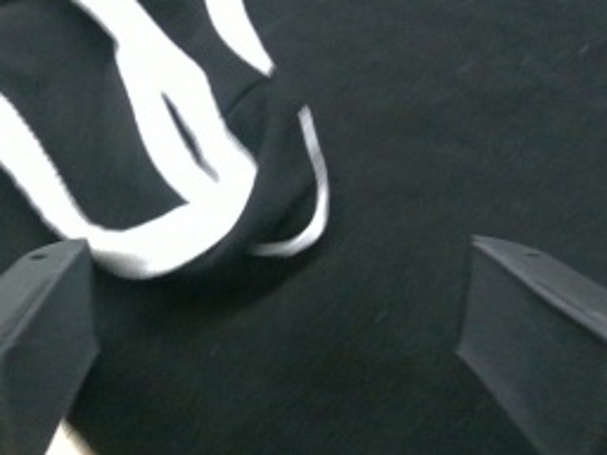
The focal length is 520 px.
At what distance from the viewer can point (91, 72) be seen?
0.497 ft

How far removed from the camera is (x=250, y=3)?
185 millimetres

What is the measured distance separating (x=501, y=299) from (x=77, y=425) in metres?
0.088

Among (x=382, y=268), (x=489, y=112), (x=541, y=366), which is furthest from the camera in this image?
(x=489, y=112)

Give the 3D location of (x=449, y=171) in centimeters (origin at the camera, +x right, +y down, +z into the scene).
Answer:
(4.2, -1.6, 15.8)

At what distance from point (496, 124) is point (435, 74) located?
2.6 cm

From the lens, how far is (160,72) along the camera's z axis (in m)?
0.156

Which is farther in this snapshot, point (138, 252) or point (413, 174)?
point (413, 174)

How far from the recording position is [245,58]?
0.166 meters

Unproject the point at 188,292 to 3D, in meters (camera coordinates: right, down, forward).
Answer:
(-0.028, 0.016, 0.124)

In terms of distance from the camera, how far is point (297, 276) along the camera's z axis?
0.432 feet

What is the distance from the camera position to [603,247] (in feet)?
0.503

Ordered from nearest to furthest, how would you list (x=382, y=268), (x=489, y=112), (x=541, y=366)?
(x=541, y=366) < (x=382, y=268) < (x=489, y=112)

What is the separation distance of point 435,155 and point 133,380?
107 millimetres

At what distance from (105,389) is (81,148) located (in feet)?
0.223

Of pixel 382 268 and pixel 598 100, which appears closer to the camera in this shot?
pixel 382 268

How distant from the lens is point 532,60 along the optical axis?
0.191m

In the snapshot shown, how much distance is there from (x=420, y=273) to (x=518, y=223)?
0.035 m

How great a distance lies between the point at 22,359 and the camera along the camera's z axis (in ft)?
0.209

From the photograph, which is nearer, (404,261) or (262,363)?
(262,363)

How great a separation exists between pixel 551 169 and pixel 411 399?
8.7 cm

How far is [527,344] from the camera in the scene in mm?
83

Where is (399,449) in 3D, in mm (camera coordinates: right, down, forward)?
(21, 49, 116)
